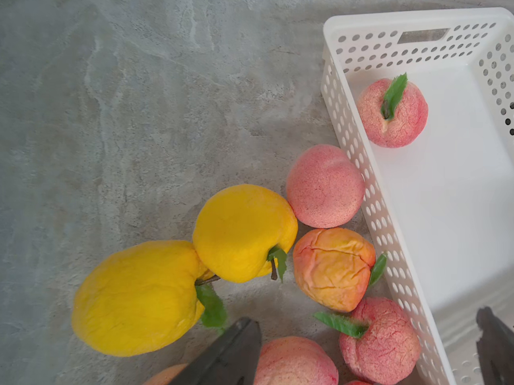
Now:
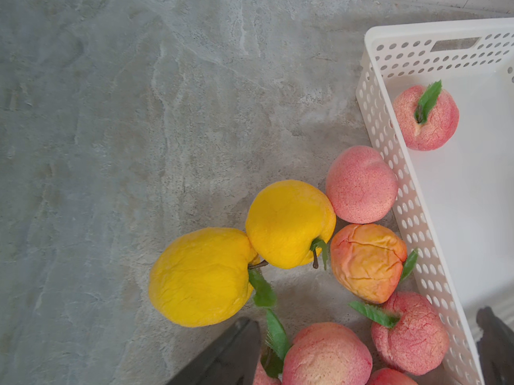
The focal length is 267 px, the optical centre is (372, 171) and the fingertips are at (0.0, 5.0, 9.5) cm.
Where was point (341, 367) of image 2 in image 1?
out of view
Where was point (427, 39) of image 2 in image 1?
[393, 30]
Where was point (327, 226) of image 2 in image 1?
[285, 234]
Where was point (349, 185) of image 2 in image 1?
[308, 188]
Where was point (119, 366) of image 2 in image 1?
out of view
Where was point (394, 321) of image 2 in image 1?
[362, 331]
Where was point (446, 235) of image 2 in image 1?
[415, 236]
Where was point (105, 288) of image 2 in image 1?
[29, 316]
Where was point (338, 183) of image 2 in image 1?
[296, 186]
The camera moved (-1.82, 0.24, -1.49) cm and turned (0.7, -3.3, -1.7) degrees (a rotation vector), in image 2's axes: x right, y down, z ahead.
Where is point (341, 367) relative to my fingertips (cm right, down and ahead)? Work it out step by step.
Same point in image 1: out of view, so can't triangulate
Estimated depth ~ 18.9 cm
Right of the camera ~ -2.2 cm
Down from the camera ~ 13.0 cm
From the fingertips = (right, down, depth) - fingertips = (-2.2, 13.0, 18.9) - (0.0, 5.0, 9.5) = (-2.2, 8.0, 9.4) cm
Between the fingers? no
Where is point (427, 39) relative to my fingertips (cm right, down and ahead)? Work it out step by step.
Same point in image 1: (393, 30)
Lens distortion: small, but non-square pixels can throw off triangulation
Estimated depth ~ 28.0 cm
Right of the camera ~ 5.8 cm
Down from the camera ~ -13.0 cm
From the fingertips = (right, down, depth) - fingertips = (5.8, -13.0, 28.0) - (0.0, 5.0, 9.5) = (5.8, -18.0, 18.5) cm
Between the fingers? no
